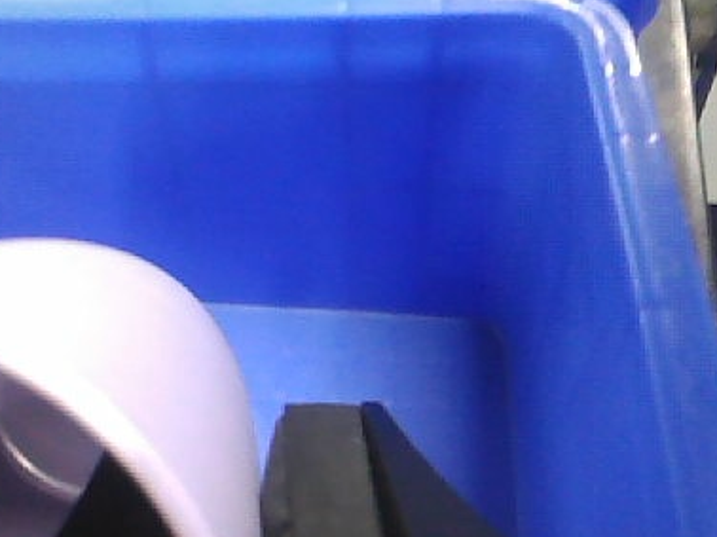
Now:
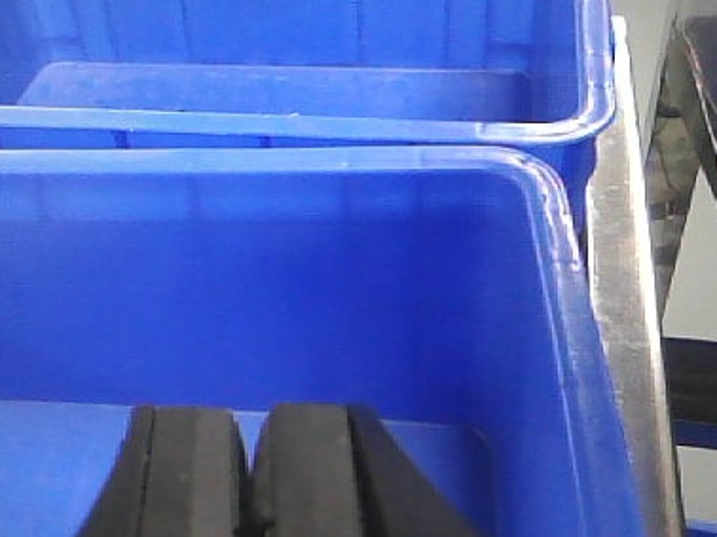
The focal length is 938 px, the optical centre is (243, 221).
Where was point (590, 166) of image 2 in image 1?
[653, 6]
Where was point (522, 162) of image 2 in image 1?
[575, 1]
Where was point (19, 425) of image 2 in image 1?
out of view
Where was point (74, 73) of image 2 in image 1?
out of view
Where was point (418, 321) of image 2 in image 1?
[426, 204]
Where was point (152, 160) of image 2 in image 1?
[91, 1]
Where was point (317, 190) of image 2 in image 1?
[306, 40]
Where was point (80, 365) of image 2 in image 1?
hidden
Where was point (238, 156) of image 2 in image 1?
out of view
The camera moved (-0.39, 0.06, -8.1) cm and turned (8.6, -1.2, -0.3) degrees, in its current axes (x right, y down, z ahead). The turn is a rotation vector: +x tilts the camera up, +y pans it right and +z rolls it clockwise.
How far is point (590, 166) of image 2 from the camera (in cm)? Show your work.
Match in image 1: (653, 6)
Lens distortion: small
Without the rotation = (653, 6) rotated by (-8.6, 1.2, 0.3) degrees = (668, 151)
Parallax in x = 668 - 590 = 78 px
Pixels from centre = 668 - 243 = 425 px
Depth = (focal length · move right - pixels from centre · move ahead) / parallax = (938 · (-0.39) - 425 · (-8.1)) / 78 = (-365.82 - (-3442.5)) / 78 = 3076.68 / 78 = 39.4 cm
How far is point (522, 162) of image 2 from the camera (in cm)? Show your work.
Match in image 1: (575, 1)
Lens distortion: small
Without the rotation = (575, 1) rotated by (-8.6, 1.2, 0.3) degrees = (590, 146)
Parallax in x = 590 - 522 = 68 px
Pixels from centre = 590 - 243 = 347 px
Depth = (focal length · move right - pixels from centre · move ahead) / parallax = (938 · (-0.39) - 347 · (-8.1)) / 68 = (-365.82 - (-2810.7)) / 68 = 2444.88 / 68 = 36.0 cm
